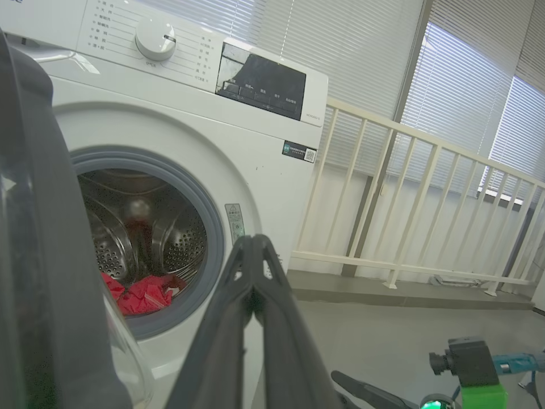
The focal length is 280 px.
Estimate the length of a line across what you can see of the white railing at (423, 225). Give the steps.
Physical size ≈ 90.1 cm
Edge pixels: (409, 272), (450, 142)
Apparent size = √((450 - 409)² + (272 - 142)²) = 136 px
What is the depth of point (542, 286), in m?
2.46
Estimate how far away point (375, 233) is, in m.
1.85
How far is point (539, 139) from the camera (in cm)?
224.6
